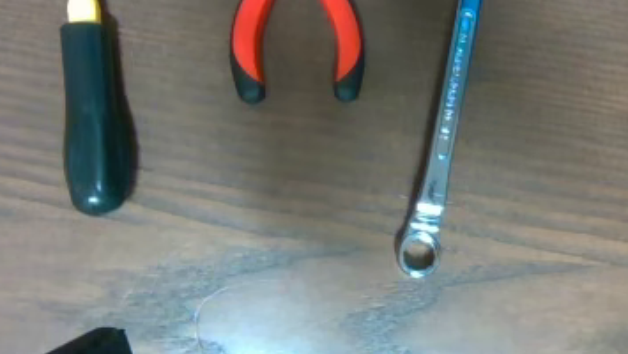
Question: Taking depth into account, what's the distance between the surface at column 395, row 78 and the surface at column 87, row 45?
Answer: 4.9 inches.

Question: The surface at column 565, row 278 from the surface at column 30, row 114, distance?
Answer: 9.4 inches.

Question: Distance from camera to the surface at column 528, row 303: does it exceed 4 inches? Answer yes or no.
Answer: Yes.

